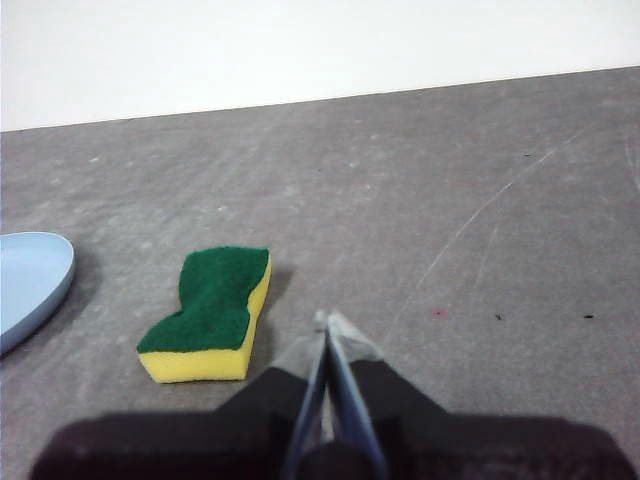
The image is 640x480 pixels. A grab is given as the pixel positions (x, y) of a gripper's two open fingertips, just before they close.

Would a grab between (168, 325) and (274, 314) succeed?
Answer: Yes

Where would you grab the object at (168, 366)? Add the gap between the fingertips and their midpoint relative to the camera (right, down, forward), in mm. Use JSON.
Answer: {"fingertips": [[167, 313], [276, 307]], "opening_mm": 82, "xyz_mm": [-77, 52, 324]}

